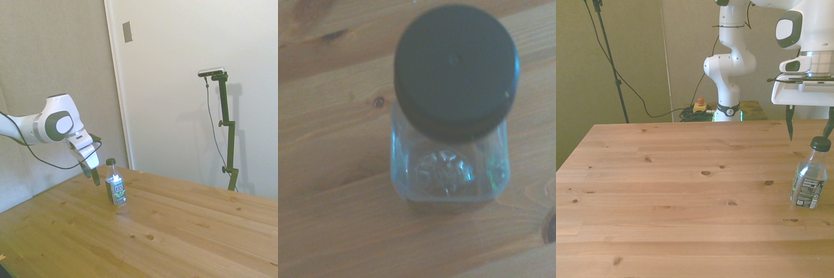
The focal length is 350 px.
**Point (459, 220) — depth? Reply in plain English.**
It's roughly 28.7 centimeters from the lens.

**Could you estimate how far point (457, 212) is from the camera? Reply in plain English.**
It's 28.7 centimeters away.

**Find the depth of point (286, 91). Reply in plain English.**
About 32.6 centimeters from the camera.

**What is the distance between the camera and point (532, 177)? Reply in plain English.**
Looks like 29.3 centimeters.

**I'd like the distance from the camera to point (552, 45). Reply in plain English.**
32.5 centimeters or so.

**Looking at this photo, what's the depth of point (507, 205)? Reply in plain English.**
28.8 centimeters.

